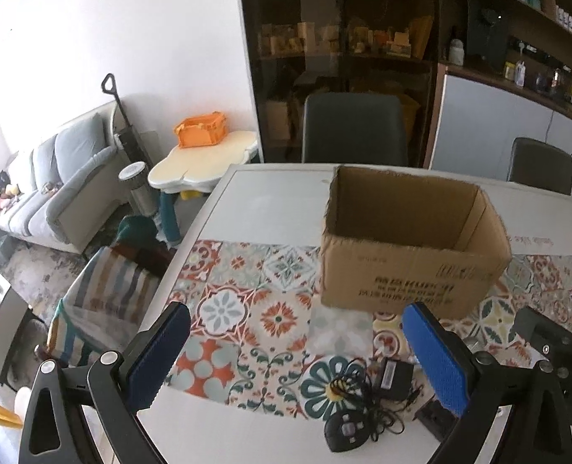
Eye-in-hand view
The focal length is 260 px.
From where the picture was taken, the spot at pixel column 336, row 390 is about 0.28 m away.
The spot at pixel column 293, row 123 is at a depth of 1.25 m.
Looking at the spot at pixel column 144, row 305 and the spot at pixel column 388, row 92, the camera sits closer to the spot at pixel column 144, row 305.
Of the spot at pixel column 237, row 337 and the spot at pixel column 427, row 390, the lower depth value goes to the spot at pixel column 427, row 390.
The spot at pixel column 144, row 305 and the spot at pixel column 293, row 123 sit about 1.12 m from each other.
